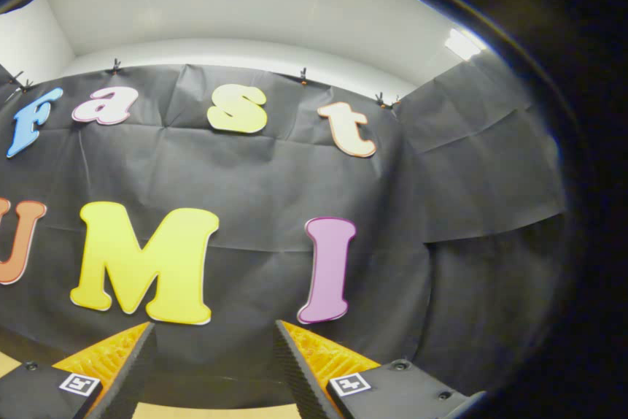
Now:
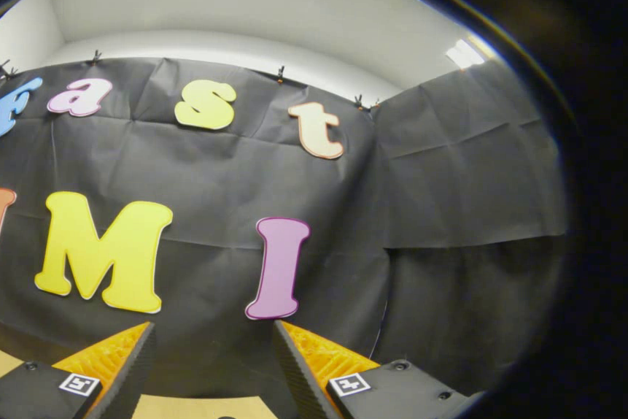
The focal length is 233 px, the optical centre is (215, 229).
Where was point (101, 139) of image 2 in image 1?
[134, 146]
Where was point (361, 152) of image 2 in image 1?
[392, 148]
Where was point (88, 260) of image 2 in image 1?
[130, 272]
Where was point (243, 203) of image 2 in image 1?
[287, 205]
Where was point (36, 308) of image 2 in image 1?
[72, 324]
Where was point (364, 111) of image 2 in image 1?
[387, 108]
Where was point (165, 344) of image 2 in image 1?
[217, 353]
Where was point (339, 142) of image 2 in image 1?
[371, 140]
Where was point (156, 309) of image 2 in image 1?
[205, 320]
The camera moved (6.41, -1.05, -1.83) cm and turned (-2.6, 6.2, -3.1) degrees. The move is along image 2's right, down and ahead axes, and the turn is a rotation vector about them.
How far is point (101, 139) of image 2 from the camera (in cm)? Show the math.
Match in image 1: (134, 146)
Lens distortion: too large to triangulate
Depth by eye: about 67.2 cm
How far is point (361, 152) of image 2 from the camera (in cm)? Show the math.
Match in image 1: (392, 148)
Lens distortion: too large to triangulate
Depth by eye: about 77.2 cm
